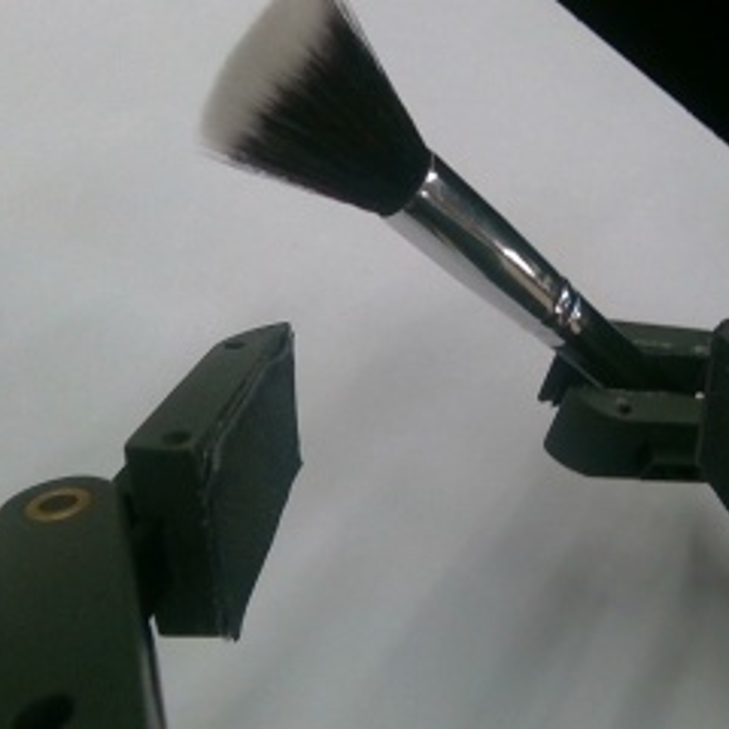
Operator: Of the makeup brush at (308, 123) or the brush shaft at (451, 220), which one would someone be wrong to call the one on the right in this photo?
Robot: the makeup brush
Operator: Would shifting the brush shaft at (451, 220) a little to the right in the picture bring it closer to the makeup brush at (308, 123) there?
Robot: no
